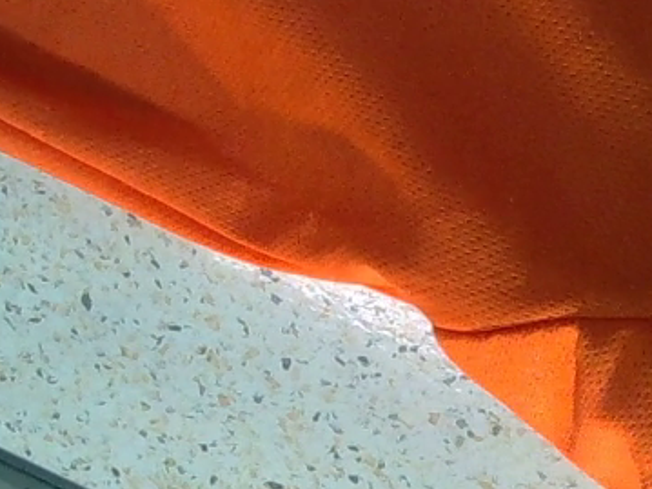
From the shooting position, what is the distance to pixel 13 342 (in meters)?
0.222

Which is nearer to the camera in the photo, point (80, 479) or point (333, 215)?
point (333, 215)

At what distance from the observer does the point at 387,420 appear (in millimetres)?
176

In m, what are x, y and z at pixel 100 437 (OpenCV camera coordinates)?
(-0.066, 0.057, 0.218)

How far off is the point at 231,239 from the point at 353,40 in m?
0.055

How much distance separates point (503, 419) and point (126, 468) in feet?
0.384

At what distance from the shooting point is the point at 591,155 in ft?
0.413

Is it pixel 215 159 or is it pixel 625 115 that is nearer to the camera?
pixel 625 115

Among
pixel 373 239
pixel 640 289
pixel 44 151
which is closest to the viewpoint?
pixel 640 289

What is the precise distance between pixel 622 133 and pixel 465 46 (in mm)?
34

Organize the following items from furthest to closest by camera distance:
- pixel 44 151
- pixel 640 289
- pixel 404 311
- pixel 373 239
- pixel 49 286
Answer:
pixel 49 286
pixel 44 151
pixel 404 311
pixel 373 239
pixel 640 289

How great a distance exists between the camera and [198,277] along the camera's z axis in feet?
0.620

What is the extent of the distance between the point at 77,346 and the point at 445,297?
12.4 centimetres

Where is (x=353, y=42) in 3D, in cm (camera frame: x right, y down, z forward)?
(0.6, -4.0, 14.4)

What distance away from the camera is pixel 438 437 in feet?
0.563

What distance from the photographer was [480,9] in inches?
5.26

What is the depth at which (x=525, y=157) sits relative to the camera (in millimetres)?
130

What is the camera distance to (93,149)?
175 millimetres

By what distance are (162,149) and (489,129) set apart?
0.258 ft

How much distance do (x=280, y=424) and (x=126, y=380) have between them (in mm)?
49

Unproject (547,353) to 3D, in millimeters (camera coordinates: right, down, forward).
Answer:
(41, 20, 128)

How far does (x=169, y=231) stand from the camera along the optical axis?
0.189 metres

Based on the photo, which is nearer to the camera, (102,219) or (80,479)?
(102,219)
